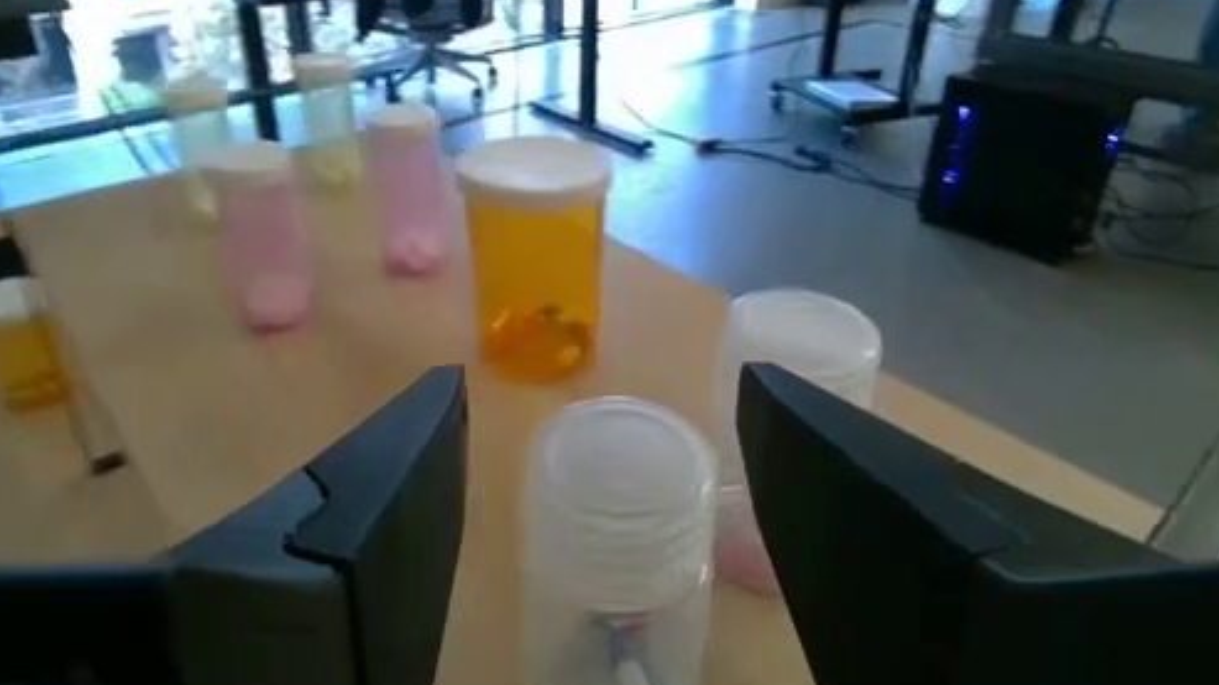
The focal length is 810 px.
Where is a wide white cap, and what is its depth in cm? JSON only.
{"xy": [253, 161], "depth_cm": 25.0}
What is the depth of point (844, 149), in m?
3.09
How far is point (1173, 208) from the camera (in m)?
2.61
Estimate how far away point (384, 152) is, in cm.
28.6
